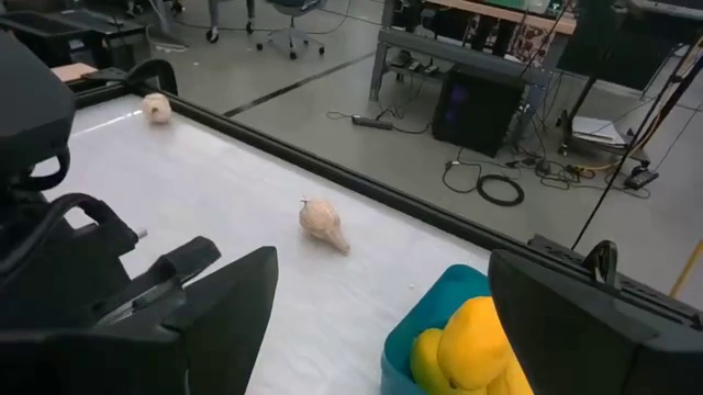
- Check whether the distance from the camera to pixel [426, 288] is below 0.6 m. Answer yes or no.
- Yes.
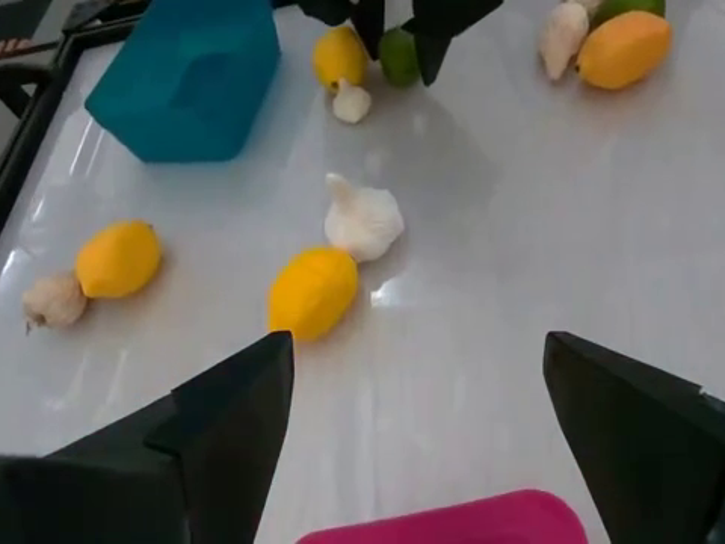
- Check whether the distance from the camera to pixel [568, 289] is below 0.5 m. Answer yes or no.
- Yes.
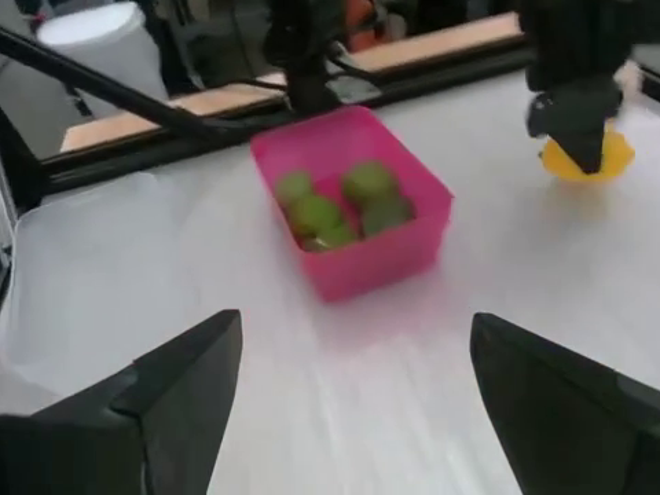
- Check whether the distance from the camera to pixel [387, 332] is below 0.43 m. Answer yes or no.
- Yes.
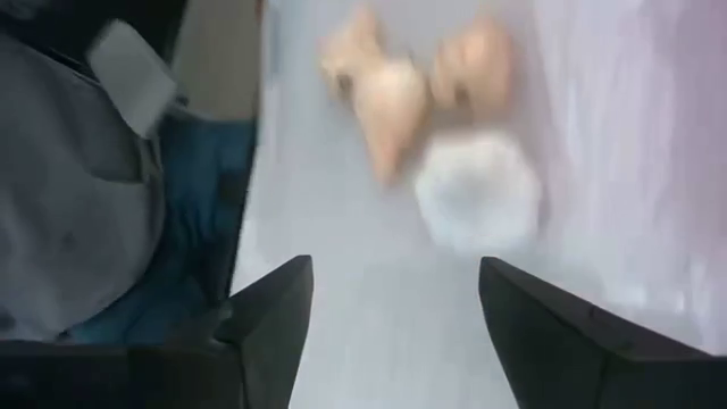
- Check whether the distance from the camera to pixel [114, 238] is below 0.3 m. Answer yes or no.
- No.
